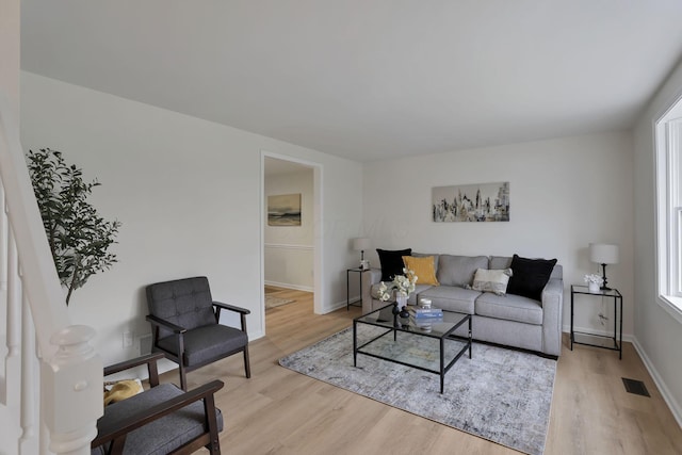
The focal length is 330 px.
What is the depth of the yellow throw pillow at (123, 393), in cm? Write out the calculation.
Edges: (103, 398), (142, 384)
Actual span: about 23.3 cm
Span in pixels = sqrt((142 - 103)^2 + (398 - 384)^2) = 41 px
Depth = focal length * actual span / span in pixels = 330 * 23.3 / 41 = 187.5 cm
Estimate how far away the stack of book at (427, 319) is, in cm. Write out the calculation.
Edges: (409, 315), (443, 319)
Actual span: about 32.2 cm
Span in pixels = sqrt((443 - 409)^2 + (319 - 315)^2) = 34 px
Depth = focal length * actual span / span in pixels = 330 * 32.2 / 34 = 312.5 cm
